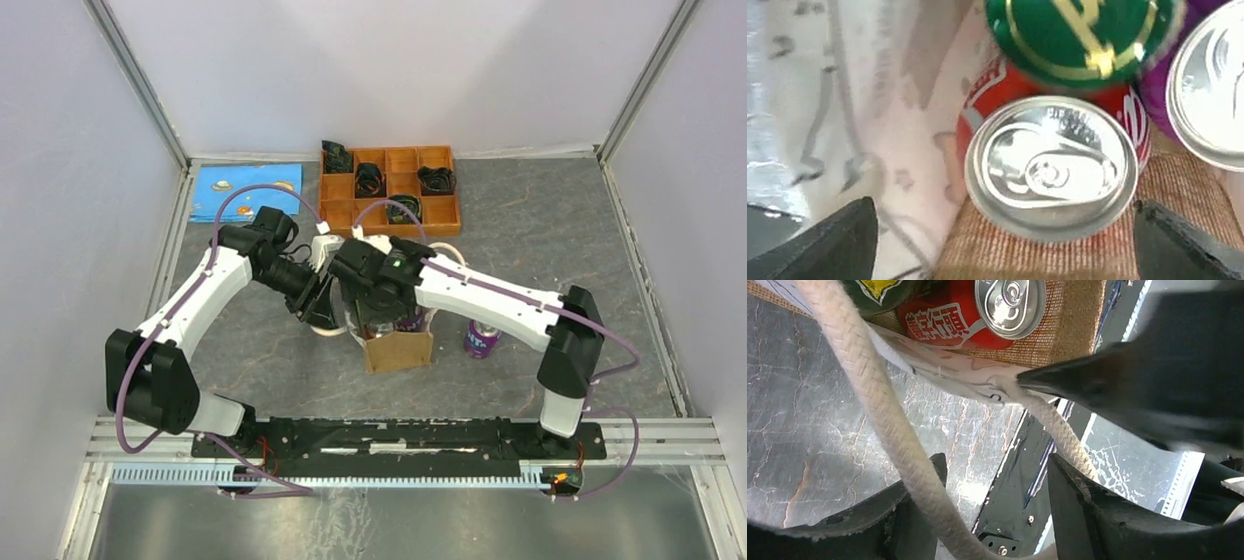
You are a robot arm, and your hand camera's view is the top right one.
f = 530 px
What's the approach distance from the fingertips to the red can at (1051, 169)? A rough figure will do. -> Roughly 0.02 m.
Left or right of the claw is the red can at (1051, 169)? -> Right.
